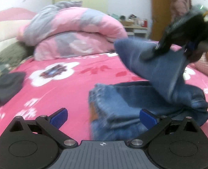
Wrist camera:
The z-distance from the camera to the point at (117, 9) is 2.092 m.
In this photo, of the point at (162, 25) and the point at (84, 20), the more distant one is the point at (162, 25).
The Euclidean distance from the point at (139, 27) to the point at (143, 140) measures 2.395 m.
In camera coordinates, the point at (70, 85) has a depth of 0.378 m.
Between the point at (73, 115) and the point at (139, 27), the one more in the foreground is the point at (73, 115).
